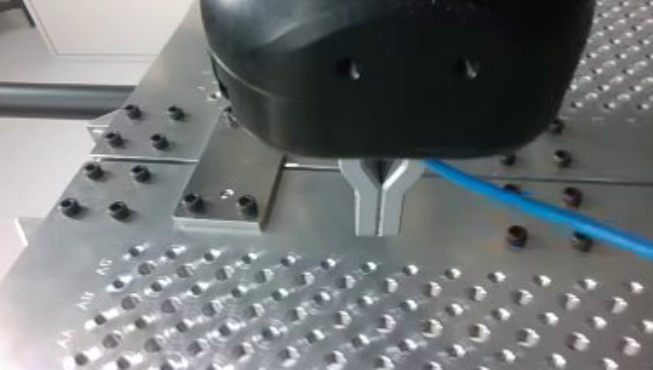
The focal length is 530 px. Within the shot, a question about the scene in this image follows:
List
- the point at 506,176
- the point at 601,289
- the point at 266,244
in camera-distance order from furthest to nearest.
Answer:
the point at 506,176 → the point at 266,244 → the point at 601,289

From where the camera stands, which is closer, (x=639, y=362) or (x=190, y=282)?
(x=639, y=362)

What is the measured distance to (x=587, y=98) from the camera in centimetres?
33.9

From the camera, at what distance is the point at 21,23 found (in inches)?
79.62

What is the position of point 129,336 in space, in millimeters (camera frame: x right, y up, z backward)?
(-89, -68, -240)

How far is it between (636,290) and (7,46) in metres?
2.16

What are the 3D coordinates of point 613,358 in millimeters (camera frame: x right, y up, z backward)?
(118, -71, -212)

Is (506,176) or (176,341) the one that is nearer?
(176,341)

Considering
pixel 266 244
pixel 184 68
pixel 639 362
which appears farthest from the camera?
pixel 184 68

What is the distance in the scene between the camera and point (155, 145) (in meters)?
0.33

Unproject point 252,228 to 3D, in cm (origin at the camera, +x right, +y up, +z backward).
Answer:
(-3.9, -2.3, -27.8)

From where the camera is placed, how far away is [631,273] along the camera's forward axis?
0.790 ft

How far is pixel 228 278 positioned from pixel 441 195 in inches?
4.78

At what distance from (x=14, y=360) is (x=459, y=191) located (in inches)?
9.01

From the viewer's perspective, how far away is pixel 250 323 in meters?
0.24

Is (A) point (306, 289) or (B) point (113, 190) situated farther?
(B) point (113, 190)

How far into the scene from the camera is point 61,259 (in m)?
0.28

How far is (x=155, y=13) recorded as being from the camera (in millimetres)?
1629

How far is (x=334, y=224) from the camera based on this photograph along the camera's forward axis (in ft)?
0.91

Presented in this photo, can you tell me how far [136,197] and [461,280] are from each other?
186 mm

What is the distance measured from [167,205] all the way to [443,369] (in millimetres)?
173

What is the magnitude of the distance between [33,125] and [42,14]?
394mm

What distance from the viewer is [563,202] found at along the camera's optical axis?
27.6cm
